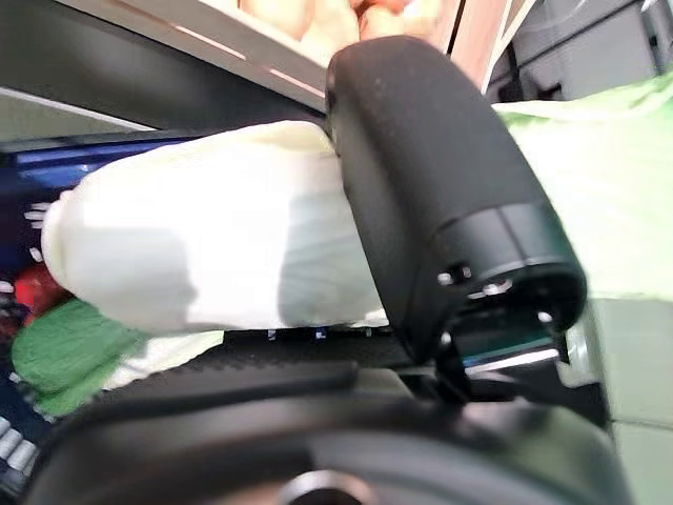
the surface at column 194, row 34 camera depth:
25.3 centimetres
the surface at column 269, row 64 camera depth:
28.2 centimetres
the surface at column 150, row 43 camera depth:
26.7 centimetres
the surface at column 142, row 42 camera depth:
26.4 centimetres
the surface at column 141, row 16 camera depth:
23.8 centimetres
